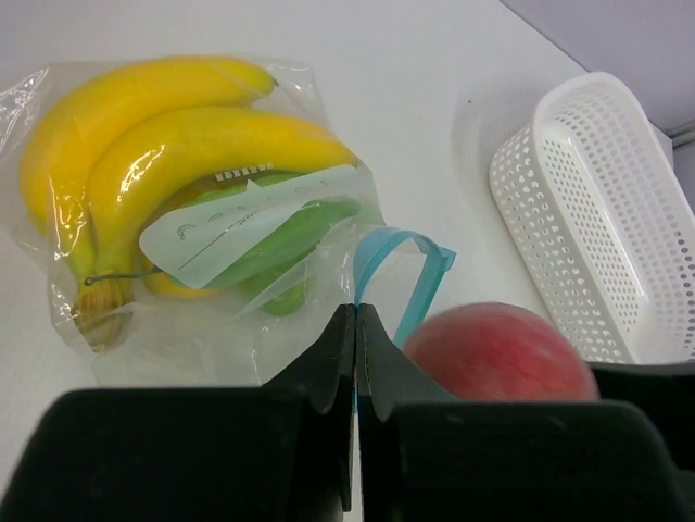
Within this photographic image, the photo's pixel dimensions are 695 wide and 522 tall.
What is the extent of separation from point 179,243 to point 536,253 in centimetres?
36.2

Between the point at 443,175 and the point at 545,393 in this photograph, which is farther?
the point at 443,175

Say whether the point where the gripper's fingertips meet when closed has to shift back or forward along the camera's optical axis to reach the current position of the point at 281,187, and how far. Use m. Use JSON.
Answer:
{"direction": "forward", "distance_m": 0.075}

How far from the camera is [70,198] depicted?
0.657 feet

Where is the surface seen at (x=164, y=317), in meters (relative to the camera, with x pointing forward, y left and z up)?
(0.250, 0.112, -0.033)

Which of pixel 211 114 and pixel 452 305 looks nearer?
pixel 211 114

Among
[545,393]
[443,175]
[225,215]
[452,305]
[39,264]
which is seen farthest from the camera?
[443,175]

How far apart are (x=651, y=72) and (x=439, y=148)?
1.486 ft

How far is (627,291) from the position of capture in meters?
0.560

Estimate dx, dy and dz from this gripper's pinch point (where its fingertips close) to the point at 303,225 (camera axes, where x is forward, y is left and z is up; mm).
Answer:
(79, 28, 39)

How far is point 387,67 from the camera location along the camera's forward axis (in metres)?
0.432

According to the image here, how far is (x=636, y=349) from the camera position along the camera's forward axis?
1.748 feet

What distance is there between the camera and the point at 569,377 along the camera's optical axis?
0.137 m

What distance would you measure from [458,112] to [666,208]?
0.972 ft

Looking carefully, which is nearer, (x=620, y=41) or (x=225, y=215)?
(x=225, y=215)

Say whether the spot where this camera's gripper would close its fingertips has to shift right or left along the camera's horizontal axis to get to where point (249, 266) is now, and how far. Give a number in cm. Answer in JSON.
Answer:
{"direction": "left", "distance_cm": 5.6}

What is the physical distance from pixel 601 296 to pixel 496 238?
116 mm

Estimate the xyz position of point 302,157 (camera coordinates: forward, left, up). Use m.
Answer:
(0.240, 0.029, 0.059)

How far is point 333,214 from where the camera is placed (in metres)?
0.239

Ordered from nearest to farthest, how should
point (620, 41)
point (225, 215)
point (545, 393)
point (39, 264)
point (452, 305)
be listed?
1. point (545, 393)
2. point (225, 215)
3. point (39, 264)
4. point (452, 305)
5. point (620, 41)

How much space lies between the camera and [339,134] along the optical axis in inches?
15.16

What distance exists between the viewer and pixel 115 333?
9.34 inches

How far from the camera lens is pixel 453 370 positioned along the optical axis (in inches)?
5.44

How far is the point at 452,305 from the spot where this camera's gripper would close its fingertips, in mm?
278

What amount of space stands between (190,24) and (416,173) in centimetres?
23.4

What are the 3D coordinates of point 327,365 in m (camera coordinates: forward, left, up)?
(0.092, 0.006, -0.022)

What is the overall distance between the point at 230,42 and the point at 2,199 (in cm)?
20.6
